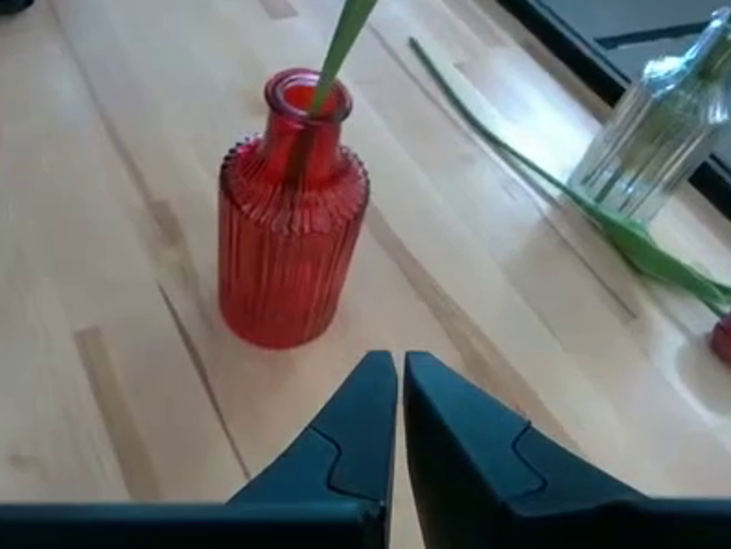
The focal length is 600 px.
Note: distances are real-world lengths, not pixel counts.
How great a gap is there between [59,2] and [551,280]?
375mm

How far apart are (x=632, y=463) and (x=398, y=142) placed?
0.23m

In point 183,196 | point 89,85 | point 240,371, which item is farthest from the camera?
point 89,85

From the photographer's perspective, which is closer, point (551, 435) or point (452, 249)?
point (551, 435)

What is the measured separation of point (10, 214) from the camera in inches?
11.70

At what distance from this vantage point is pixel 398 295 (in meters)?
0.32

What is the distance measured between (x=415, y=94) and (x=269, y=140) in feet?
0.78

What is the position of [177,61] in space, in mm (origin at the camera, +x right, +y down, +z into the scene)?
(-124, -141, 393)

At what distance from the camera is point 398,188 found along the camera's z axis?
14.32 inches

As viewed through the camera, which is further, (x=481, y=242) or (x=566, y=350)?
(x=481, y=242)

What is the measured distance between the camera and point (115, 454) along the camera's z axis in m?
0.24

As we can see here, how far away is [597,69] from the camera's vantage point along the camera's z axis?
46.6cm

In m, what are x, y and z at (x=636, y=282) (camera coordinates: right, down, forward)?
(0.161, 0.005, 0.358)

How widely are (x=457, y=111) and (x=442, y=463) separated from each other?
37.3 cm

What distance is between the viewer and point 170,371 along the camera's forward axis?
26.6cm

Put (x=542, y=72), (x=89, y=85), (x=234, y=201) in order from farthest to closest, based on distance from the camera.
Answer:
(x=542, y=72)
(x=89, y=85)
(x=234, y=201)

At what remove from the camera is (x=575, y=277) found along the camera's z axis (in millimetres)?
350

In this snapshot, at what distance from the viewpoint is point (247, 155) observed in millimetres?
225

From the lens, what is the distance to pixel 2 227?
0.29m

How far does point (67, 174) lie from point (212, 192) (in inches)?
3.07

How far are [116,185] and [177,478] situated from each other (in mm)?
166

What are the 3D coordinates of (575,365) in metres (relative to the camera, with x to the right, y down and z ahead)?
(0.110, 0.048, 0.314)

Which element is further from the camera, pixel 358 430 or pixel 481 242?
pixel 481 242
